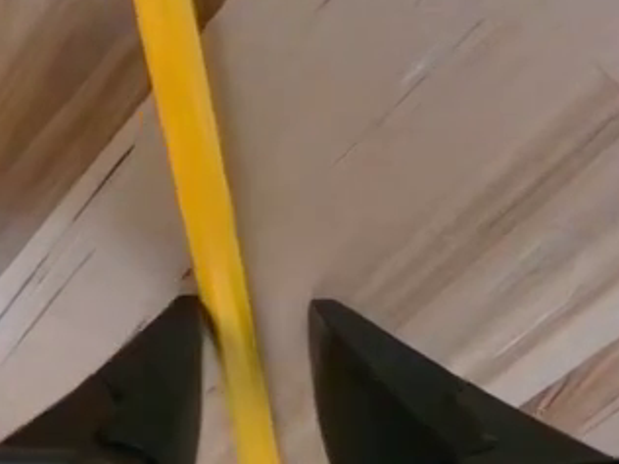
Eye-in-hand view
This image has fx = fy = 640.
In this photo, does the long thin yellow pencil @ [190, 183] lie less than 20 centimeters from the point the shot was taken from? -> Yes.
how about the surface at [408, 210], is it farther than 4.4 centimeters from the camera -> Yes.
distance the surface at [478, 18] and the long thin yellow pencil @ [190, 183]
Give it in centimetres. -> 4.5 centimeters.
